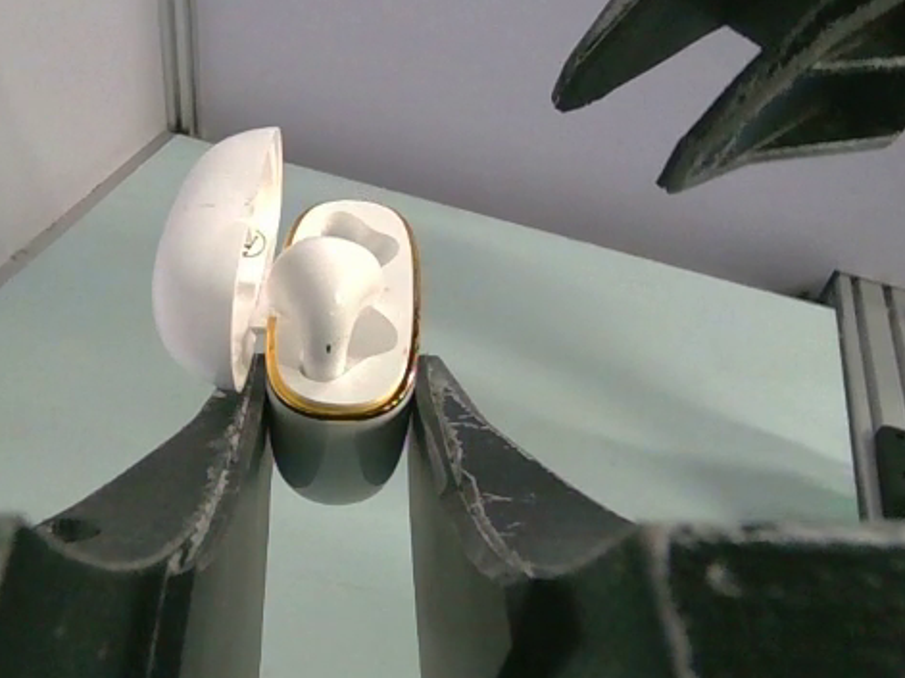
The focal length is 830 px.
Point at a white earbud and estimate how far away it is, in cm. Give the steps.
Location: (325, 283)
Endpoints: (298, 341), (345, 240)
Size in pixels = √((345 − 298)² + (341 − 240)²) = 111 px
True size ≈ 1.7 cm
Distance from the camera = focal length × true size / size in pixels = 830 × 1.7 / 111 = 12.7 cm
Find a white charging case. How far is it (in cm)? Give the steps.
Location: (337, 417)
Endpoints: (165, 224), (409, 395)
Size in pixels = √((409 − 165)² + (395 − 224)²) = 298 px
True size ≈ 4.3 cm
Distance from the camera = focal length × true size / size in pixels = 830 × 4.3 / 298 = 12.0 cm
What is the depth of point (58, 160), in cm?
79.4
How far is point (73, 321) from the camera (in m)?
0.69
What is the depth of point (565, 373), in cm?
68.3
